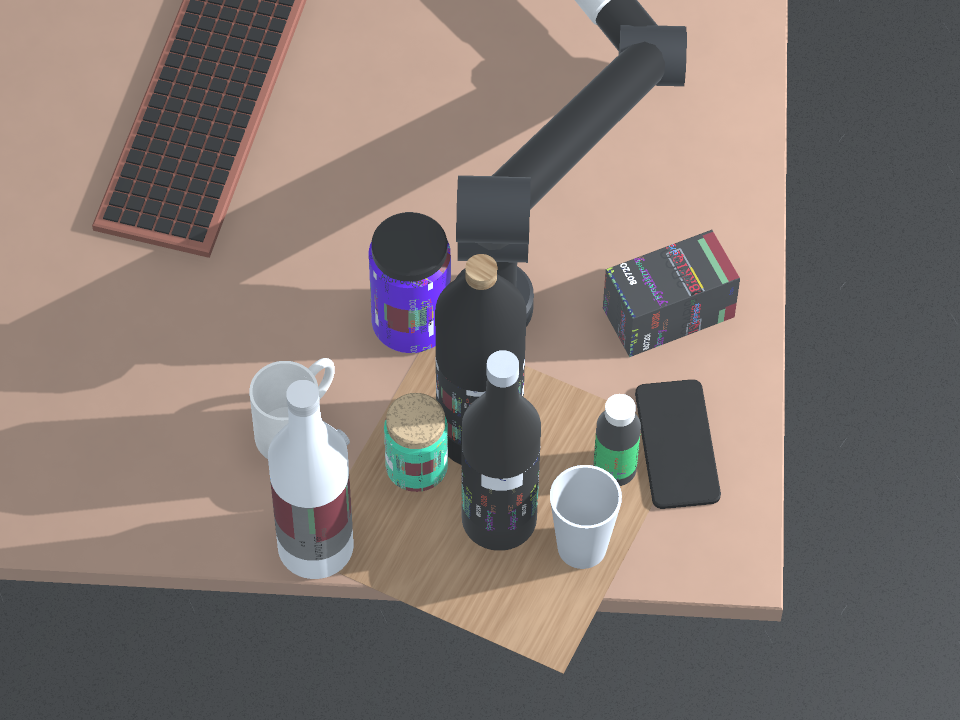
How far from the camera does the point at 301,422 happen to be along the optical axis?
286.5 centimetres

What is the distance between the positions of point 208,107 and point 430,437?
20.75 inches

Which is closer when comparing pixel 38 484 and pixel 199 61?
pixel 38 484

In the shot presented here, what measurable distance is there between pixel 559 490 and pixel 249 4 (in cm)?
73.3

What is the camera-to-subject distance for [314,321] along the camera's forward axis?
324.3 centimetres

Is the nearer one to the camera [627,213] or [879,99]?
[627,213]

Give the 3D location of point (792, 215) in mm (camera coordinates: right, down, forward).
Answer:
(432, -200, 4282)

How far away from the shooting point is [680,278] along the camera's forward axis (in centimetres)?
318.1

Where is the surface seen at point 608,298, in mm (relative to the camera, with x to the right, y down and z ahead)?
(133, -64, 3217)

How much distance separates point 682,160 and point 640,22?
156mm

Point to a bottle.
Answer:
(500,460)

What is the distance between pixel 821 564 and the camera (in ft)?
13.139

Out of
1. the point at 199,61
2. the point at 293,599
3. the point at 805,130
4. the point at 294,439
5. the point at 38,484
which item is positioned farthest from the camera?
the point at 805,130

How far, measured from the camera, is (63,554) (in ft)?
10.172

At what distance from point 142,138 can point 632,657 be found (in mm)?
1022

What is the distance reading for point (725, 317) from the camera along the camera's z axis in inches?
127.51

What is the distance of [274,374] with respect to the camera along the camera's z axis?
312.5 cm

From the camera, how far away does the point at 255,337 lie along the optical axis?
3.232 meters

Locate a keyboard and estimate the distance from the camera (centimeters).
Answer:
(198, 123), 335.1 centimeters
